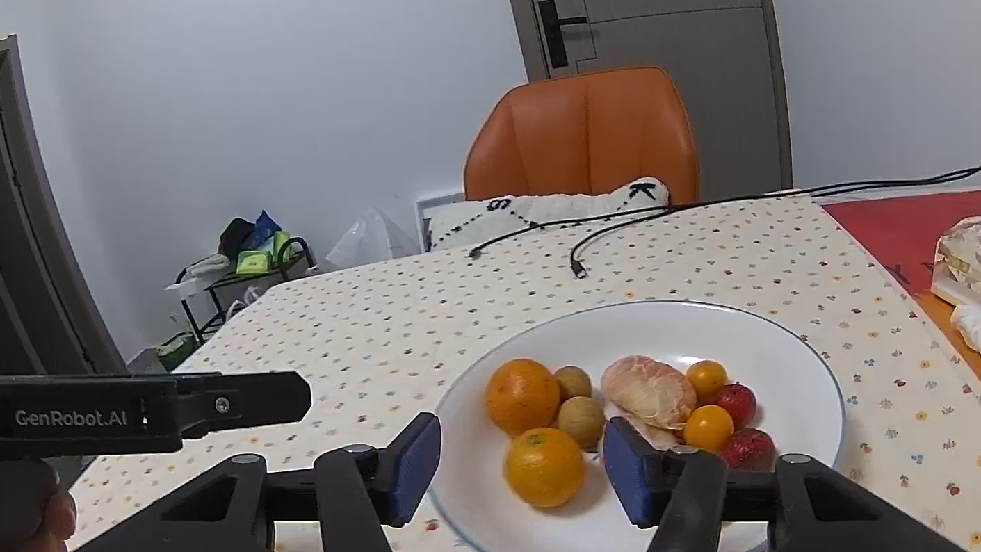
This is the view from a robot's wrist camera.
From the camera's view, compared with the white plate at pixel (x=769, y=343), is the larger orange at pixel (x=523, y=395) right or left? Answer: left
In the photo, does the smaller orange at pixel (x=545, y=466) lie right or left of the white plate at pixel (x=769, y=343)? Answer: left
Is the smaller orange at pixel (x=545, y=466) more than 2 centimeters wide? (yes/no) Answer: yes
